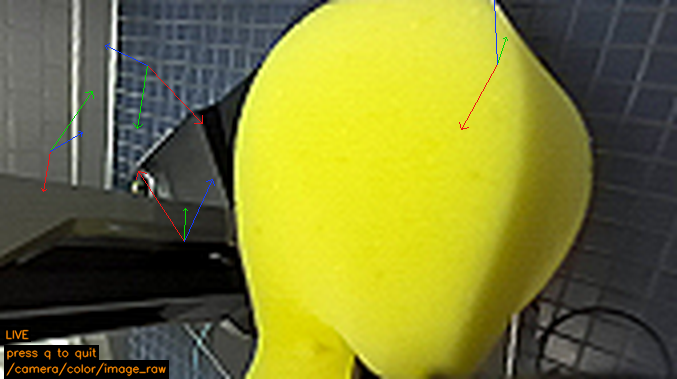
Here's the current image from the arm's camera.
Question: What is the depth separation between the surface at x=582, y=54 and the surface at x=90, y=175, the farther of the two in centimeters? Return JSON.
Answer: {"estimate_cm": 51.0}

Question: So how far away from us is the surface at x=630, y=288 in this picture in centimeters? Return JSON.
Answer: {"estimate_cm": 55.2}

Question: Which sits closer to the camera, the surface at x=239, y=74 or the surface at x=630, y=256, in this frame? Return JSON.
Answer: {"estimate": "surface at x=630, y=256"}

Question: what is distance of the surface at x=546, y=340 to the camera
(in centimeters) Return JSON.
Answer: {"estimate_cm": 61.0}

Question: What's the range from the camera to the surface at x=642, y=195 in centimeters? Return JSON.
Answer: {"estimate_cm": 53.2}

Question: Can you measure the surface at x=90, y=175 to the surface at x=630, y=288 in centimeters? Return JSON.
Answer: {"estimate_cm": 131.2}

